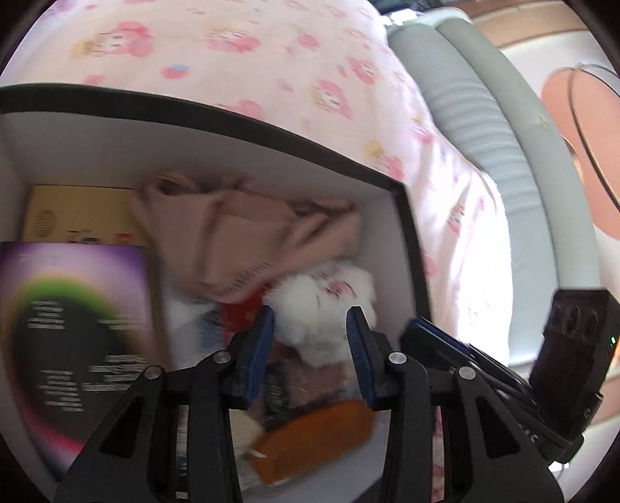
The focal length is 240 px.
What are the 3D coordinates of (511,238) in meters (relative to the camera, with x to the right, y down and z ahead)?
(0.611, -0.045, 0.519)

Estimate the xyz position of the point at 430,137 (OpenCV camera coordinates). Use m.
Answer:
(0.267, -0.253, 0.423)

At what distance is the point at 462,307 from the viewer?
0.349 meters

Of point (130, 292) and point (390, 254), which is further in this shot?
point (390, 254)

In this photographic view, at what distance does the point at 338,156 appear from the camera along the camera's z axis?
135 mm

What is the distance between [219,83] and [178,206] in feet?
0.576

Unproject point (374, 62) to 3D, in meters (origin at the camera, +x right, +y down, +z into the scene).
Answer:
(0.158, -0.451, 0.410)

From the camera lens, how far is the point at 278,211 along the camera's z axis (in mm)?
169

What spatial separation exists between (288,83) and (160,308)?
30.1 centimetres

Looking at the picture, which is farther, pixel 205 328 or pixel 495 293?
pixel 495 293

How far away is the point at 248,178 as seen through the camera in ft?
0.461

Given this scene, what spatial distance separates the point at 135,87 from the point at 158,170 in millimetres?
125

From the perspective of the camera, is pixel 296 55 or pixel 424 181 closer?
pixel 296 55

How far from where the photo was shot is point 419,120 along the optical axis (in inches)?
17.01

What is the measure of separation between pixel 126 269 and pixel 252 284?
0.232 ft

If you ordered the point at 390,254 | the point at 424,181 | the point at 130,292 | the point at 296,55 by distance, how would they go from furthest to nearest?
the point at 424,181, the point at 296,55, the point at 390,254, the point at 130,292

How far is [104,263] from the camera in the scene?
0.291 feet

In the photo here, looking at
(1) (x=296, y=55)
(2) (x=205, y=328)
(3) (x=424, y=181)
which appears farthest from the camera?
(3) (x=424, y=181)

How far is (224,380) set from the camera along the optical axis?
0.067 metres

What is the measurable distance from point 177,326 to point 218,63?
0.887ft

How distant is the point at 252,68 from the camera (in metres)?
0.223

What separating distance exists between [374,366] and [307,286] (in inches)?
2.67

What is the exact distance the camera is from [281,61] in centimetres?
25.9
